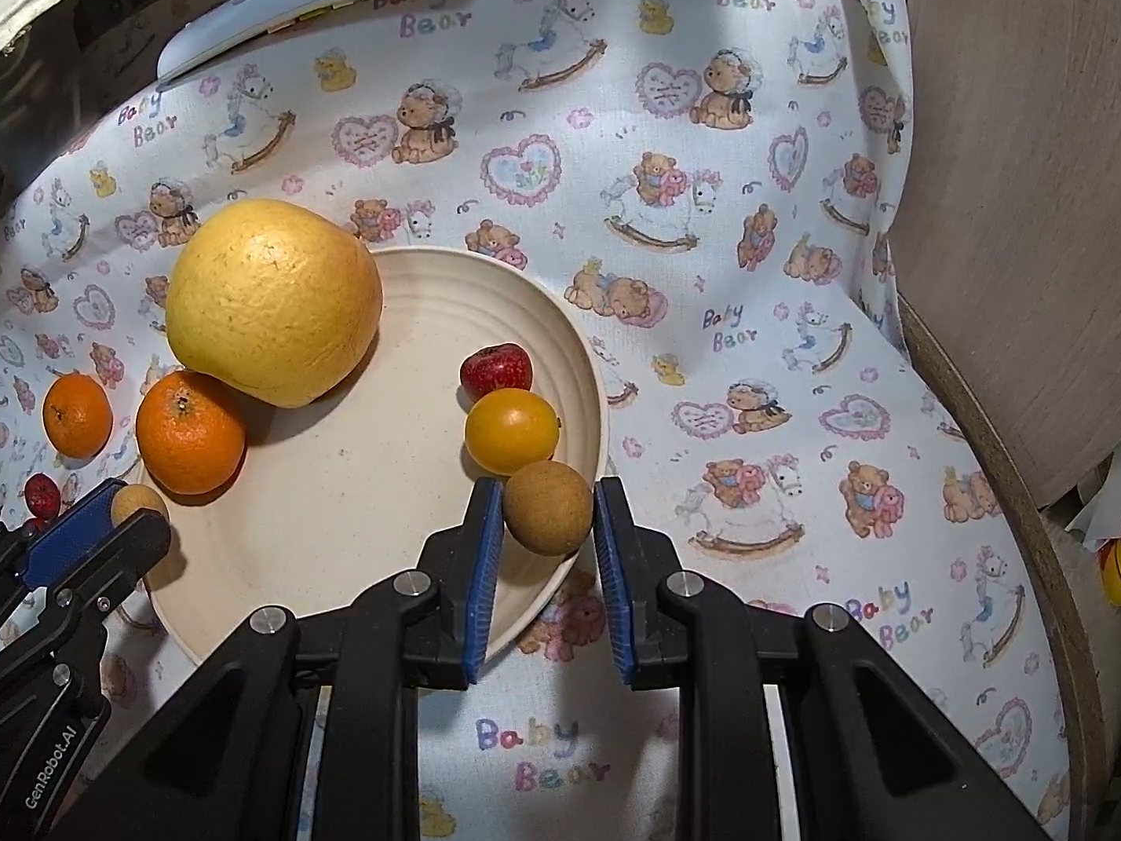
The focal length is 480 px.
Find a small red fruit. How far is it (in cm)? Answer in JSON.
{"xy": [498, 367], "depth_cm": 16.7}
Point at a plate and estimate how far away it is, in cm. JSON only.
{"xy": [341, 491], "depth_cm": 16.4}
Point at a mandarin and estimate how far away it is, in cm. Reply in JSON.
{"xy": [192, 434], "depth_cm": 14.4}
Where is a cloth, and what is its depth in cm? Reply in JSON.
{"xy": [781, 438], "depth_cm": 18.3}
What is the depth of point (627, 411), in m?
0.207
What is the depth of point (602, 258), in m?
0.219
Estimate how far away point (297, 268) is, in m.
0.139
